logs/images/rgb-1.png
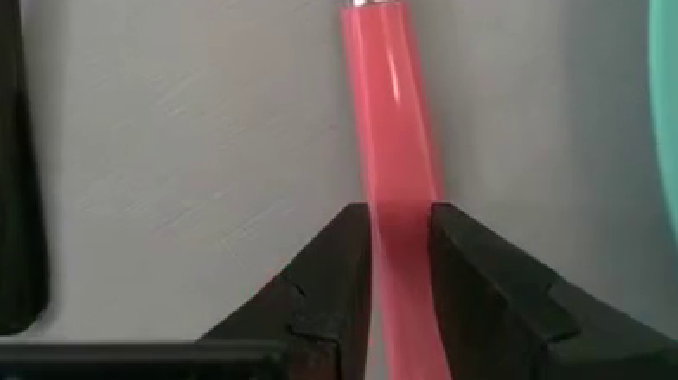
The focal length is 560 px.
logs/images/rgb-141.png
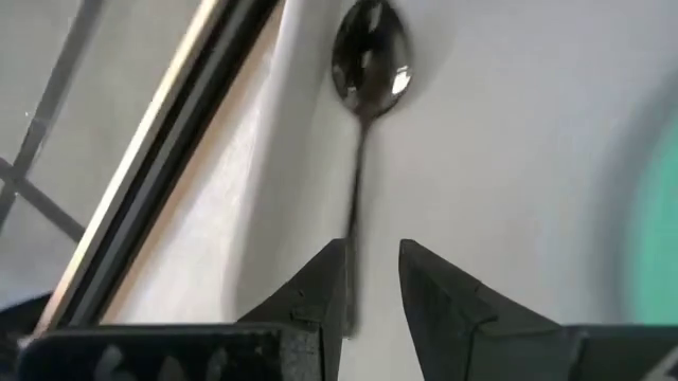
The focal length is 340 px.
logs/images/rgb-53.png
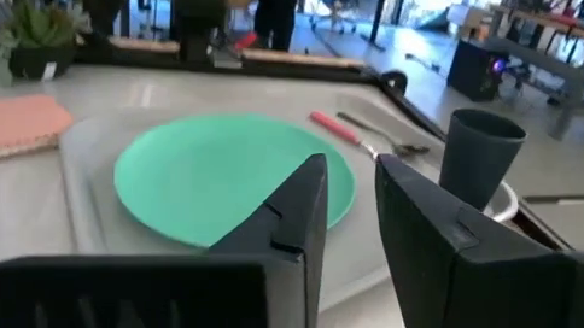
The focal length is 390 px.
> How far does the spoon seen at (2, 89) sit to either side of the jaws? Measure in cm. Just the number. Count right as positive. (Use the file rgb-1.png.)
-8.5
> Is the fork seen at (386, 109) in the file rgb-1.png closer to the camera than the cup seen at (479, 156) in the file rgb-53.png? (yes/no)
yes
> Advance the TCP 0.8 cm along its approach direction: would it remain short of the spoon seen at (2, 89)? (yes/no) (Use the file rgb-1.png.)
yes
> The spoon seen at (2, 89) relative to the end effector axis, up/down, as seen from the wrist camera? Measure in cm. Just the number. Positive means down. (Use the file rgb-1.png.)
-2.3
